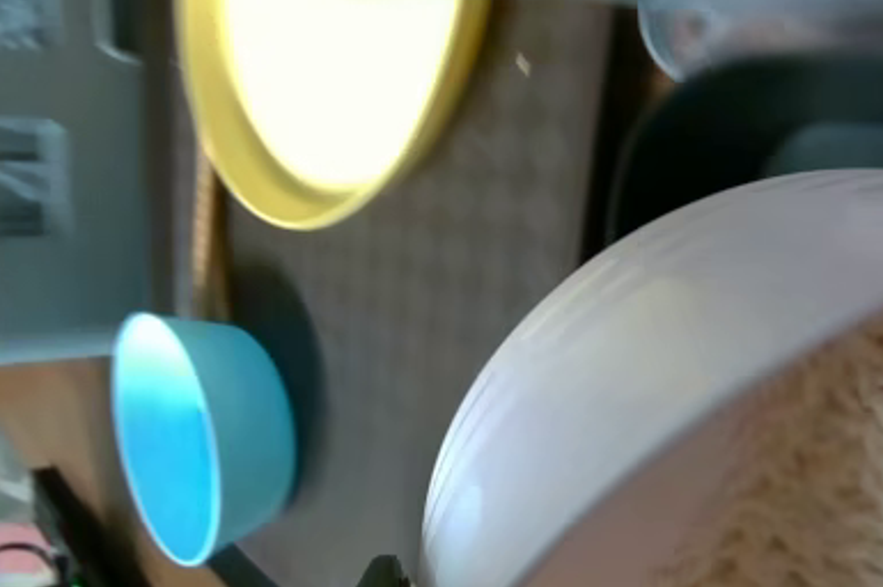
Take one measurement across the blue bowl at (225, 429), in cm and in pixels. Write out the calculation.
Actual size ≈ 10.6 cm
Edges: (191, 322), (219, 549)
Size in the image = √((219 − 191)² + (549 − 322)²) = 229 px
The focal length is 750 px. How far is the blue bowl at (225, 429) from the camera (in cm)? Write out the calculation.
Depth = focal length × actual size / size in the image = 750 × 10.6 / 229 = 34.7 cm
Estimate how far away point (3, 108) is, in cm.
36.6
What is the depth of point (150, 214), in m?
0.420
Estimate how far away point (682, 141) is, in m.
0.170
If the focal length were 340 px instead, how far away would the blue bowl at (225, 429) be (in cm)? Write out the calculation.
Depth = focal length × actual size / size in the image = 340 × 10.6 / 229 = 15.7 cm
